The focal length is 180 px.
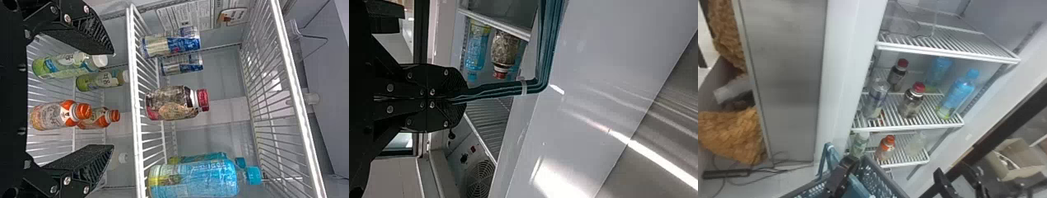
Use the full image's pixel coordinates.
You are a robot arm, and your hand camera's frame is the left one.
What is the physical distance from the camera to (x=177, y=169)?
34.0cm

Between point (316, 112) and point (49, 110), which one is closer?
point (49, 110)

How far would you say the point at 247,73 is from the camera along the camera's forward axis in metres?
0.624

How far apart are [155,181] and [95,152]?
0.713ft

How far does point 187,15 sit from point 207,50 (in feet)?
0.753

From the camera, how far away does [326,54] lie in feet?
1.602

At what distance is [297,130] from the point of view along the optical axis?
0.583 m

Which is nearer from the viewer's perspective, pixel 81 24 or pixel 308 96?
pixel 81 24

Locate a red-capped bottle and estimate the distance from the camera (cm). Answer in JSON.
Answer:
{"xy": [170, 102], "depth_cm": 36.0}

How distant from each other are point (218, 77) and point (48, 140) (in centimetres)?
56.9

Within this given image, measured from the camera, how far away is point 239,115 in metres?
0.622

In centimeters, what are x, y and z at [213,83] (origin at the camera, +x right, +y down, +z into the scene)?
(13.6, -5.4, 67.3)

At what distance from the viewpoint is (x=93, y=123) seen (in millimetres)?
542

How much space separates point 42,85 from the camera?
467 millimetres

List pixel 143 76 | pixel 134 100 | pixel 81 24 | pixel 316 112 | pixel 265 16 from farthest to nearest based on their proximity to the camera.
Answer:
pixel 316 112 > pixel 143 76 > pixel 265 16 > pixel 134 100 > pixel 81 24

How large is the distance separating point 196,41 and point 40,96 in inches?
16.54

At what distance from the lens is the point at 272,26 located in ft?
1.200

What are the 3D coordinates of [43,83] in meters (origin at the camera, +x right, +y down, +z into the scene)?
(-0.356, -0.038, 0.470)
